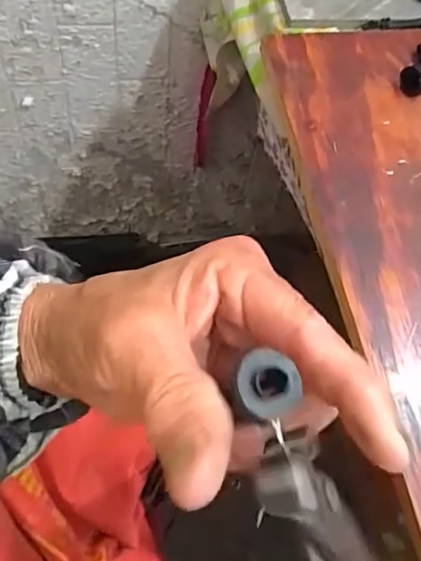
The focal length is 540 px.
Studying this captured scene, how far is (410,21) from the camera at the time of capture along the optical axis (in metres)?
0.491

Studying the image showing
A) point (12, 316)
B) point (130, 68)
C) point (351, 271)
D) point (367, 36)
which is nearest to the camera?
point (12, 316)

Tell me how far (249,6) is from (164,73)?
0.272 m

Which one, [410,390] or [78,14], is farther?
[78,14]

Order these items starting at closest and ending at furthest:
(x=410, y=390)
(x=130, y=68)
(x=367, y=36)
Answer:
(x=410, y=390), (x=367, y=36), (x=130, y=68)

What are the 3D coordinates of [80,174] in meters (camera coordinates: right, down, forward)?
(-0.236, -0.194, 0.967)

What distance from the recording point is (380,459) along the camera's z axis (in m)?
0.155

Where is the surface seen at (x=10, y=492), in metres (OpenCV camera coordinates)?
(-0.137, 0.142, 0.392)

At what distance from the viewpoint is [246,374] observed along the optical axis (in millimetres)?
153

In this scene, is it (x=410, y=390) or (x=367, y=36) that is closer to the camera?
(x=410, y=390)

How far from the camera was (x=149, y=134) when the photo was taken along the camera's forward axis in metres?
0.907

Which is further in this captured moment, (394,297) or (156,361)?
(394,297)

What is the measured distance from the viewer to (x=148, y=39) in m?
0.718

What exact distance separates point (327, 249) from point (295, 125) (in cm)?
11.2

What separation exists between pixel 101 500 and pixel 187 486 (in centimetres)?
33.0

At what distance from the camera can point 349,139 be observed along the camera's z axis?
0.406 m

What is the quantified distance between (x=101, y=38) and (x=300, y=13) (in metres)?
0.329

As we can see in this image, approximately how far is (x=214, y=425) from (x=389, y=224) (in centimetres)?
26.6

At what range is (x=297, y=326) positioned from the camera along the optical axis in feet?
0.561

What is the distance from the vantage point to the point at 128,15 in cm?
67.8

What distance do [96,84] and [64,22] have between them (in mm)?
120

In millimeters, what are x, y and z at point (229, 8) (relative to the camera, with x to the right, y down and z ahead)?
(20, -289, 545)

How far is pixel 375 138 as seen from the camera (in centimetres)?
40.8
